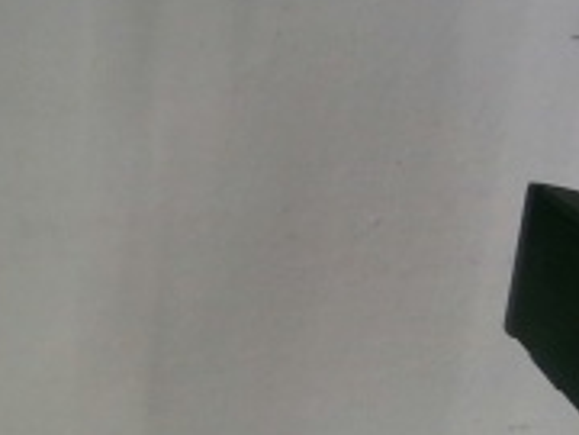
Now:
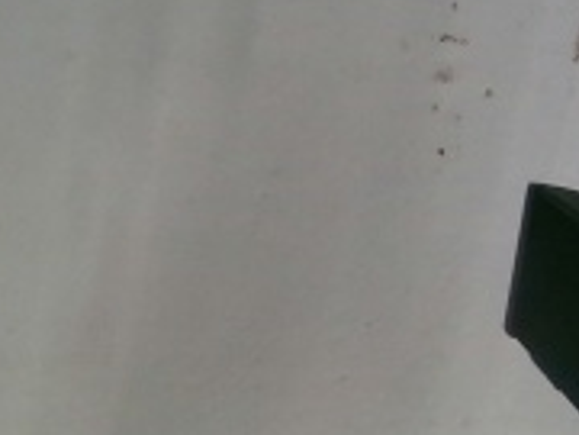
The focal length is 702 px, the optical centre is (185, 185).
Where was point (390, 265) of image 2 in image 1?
[418, 98]
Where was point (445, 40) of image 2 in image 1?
out of view
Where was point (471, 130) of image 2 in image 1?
out of view
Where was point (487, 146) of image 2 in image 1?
out of view
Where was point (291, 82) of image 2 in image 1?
out of view
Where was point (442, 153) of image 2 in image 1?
out of view
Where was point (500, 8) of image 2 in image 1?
out of view
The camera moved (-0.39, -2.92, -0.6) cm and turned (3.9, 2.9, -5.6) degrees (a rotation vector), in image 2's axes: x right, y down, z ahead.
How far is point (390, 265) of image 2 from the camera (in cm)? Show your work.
Match in image 1: (418, 98)
Lens distortion: small
With the camera's turn undone = (418, 98) rotated by (-3.9, -2.9, 5.6) degrees = (383, 168)
Disparity in y = 168 − 265 = -97 px
Pixels from centre = 168 − 185 = -17 px
Depth = (focal length × move down − pixels from centre × move ahead) / disparity = (702 × (-2.92) − (-17) × (-0.6)) / (-97) = (-2049.84 − 10.2) / (-97) = -2060.04 / (-97) = 21.2 cm
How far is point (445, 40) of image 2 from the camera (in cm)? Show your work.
Match in image 1: out of view, so can't triangulate
Depth ≈ 19.9 cm
